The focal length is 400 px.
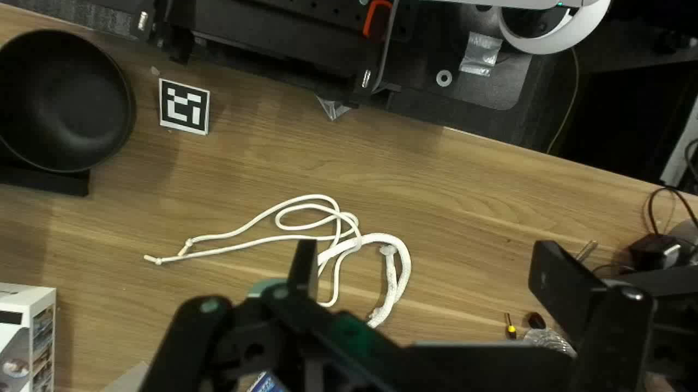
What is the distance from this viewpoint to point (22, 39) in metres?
0.489

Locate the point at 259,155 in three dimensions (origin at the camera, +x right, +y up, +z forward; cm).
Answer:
(-13.6, 6.3, 59.2)

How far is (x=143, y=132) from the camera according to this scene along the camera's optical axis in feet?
1.882

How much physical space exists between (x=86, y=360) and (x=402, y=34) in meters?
0.685

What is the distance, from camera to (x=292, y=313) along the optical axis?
0.344 feet

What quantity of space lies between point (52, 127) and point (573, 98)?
1.518 m

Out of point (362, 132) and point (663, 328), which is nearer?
point (663, 328)

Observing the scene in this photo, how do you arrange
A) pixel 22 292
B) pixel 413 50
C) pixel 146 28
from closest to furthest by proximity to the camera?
pixel 146 28 < pixel 413 50 < pixel 22 292

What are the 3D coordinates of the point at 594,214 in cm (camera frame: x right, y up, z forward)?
(39.1, -2.7, 64.4)

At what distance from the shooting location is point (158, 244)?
60.9 cm

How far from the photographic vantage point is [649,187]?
0.640 meters

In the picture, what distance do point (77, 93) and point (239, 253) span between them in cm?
31.7

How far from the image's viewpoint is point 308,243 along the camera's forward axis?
0.149 m

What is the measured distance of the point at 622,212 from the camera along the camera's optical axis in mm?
645

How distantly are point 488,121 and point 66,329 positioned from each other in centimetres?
133.4

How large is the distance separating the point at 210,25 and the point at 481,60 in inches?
13.42

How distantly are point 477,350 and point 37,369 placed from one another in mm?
732

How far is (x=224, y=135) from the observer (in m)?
0.582

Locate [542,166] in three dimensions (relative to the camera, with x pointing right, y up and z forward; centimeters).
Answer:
(29.7, 5.0, 62.1)

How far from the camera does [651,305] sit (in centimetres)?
11.0

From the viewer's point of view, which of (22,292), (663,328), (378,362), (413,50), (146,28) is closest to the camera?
(378,362)

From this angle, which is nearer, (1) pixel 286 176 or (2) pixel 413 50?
(2) pixel 413 50
